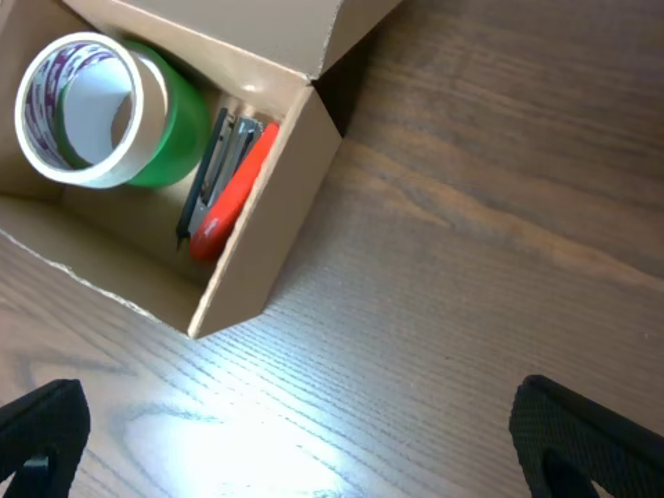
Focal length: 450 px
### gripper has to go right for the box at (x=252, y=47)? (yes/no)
No.

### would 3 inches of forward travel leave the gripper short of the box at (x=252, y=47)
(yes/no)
Yes.

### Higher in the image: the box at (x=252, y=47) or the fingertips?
The box at (x=252, y=47).

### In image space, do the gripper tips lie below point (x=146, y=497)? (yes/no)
No.

